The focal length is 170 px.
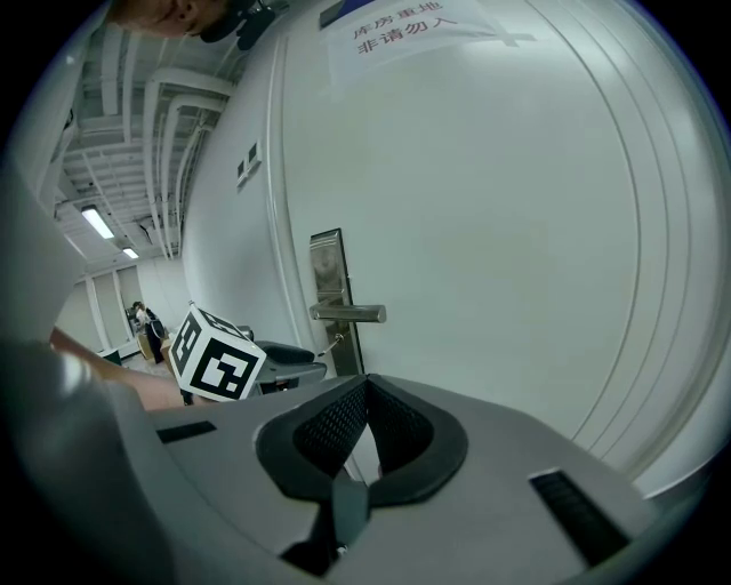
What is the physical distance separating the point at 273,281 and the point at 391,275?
39.7cm

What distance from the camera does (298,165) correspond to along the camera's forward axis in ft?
0.94

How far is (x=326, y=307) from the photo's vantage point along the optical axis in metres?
0.26

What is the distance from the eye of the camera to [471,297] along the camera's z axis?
0.648 feet

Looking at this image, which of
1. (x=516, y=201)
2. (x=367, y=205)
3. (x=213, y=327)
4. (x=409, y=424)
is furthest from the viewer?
(x=367, y=205)

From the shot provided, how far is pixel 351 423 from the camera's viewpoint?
0.267 feet

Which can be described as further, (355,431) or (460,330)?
(460,330)

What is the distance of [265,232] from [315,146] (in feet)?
1.00

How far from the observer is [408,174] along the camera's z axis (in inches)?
7.83

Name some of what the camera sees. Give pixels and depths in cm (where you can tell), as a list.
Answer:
- paper notice (412,34)
- small glint (330,341): 33.2 cm

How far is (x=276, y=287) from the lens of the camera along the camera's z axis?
47.7 centimetres

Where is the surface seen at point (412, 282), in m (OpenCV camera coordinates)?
(0.061, -0.010, 0.233)

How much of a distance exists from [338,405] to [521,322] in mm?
225

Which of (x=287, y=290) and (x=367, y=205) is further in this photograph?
(x=287, y=290)

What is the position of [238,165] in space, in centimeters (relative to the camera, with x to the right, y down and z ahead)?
(-53.1, -50.8, 51.1)

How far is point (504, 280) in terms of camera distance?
0.17 metres

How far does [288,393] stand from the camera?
0.248 feet

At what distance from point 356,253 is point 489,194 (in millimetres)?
197
